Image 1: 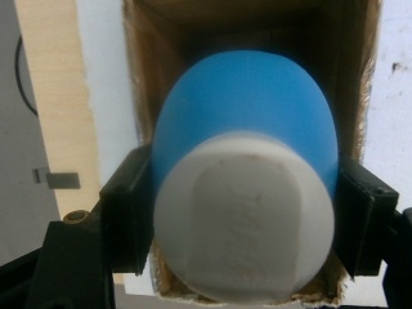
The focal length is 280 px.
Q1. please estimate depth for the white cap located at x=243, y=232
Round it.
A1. 6 centimetres

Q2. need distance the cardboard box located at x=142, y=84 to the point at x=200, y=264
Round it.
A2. 9 centimetres

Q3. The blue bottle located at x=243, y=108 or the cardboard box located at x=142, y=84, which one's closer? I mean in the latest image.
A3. The blue bottle

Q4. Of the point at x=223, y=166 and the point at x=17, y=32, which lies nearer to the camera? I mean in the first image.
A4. The point at x=223, y=166

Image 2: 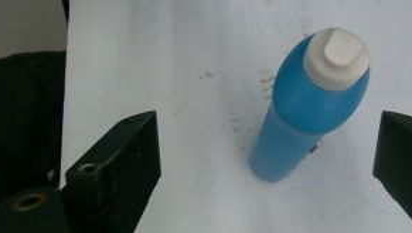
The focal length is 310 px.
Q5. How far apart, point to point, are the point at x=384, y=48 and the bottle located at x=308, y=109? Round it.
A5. 28 centimetres

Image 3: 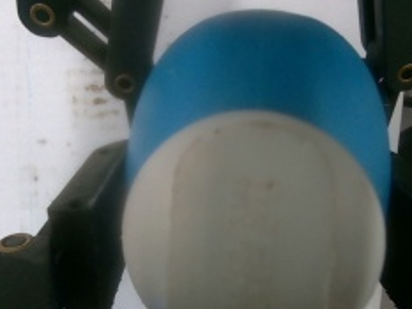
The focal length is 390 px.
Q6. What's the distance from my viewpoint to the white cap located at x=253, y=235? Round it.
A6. 6 centimetres

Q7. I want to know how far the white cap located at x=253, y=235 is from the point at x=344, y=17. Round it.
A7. 28 centimetres

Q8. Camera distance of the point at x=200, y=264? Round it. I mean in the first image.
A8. 7 centimetres

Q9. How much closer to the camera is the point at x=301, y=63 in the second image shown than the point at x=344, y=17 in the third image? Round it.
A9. 13 centimetres

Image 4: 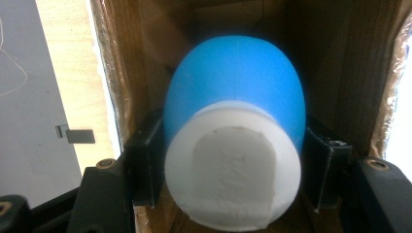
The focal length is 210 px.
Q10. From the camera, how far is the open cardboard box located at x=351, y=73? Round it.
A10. 9 centimetres

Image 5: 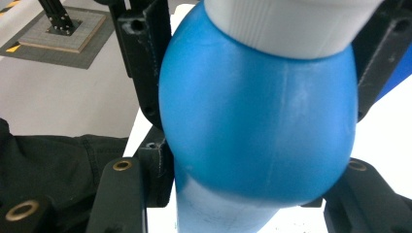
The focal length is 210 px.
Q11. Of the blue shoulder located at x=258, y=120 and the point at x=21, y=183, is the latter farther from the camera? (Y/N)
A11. Y

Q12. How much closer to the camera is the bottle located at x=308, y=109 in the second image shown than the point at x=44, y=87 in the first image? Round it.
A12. 16 centimetres

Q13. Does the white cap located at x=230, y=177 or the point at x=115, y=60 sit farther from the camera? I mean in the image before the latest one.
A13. The point at x=115, y=60

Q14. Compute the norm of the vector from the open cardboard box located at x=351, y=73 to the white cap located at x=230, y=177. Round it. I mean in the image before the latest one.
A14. 7 centimetres

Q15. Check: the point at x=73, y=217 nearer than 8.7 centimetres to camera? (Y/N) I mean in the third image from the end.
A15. Y

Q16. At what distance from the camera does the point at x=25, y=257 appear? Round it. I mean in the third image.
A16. 6 centimetres

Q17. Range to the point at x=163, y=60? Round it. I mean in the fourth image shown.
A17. 13 centimetres

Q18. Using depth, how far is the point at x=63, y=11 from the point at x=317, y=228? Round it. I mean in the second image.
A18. 124 centimetres

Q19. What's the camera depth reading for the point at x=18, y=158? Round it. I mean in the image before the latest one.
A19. 122 centimetres

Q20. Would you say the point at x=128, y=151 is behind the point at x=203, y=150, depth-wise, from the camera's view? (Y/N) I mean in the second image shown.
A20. N

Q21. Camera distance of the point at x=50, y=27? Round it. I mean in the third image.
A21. 8 centimetres

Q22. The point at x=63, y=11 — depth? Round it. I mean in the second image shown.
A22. 122 centimetres

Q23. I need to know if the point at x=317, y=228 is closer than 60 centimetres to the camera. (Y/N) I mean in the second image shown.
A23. Y

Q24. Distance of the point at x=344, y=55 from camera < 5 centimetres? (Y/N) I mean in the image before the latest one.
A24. N

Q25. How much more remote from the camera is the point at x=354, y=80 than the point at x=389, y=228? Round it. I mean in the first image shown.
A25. 4 centimetres

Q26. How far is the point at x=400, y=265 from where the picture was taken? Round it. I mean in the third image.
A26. 8 centimetres

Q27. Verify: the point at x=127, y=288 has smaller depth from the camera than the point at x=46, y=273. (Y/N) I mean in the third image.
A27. N

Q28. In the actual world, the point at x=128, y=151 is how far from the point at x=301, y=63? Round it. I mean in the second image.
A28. 12 centimetres

